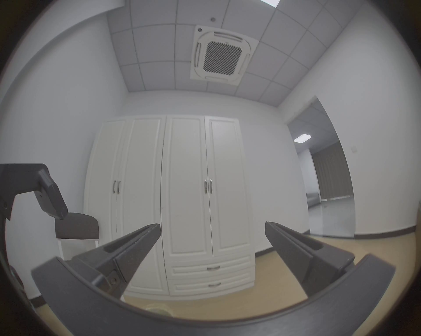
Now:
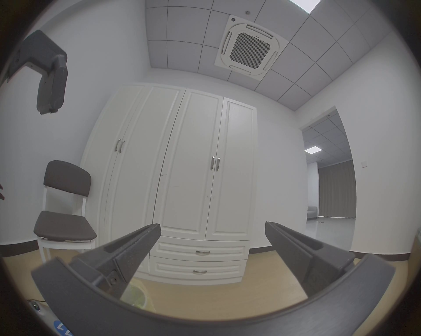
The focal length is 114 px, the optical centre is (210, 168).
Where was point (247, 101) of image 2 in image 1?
[229, 109]
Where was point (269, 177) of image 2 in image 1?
[264, 179]
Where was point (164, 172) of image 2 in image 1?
[163, 204]
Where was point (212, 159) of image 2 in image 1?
[205, 183]
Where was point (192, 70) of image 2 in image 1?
[170, 88]
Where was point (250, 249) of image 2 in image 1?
[257, 253]
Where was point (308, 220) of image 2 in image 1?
[311, 207]
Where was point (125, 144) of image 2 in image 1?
[121, 184]
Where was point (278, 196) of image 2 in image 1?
[276, 196]
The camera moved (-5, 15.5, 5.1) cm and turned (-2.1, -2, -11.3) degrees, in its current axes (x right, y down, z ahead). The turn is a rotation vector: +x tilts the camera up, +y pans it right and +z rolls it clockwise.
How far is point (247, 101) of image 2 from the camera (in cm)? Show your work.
Same point in image 1: (229, 109)
Lens distortion: too large to triangulate
Depth by eye ≈ 190.6 cm
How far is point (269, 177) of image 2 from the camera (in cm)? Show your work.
Same point in image 1: (264, 179)
Lens distortion: too large to triangulate
Depth by eye ≈ 164.4 cm
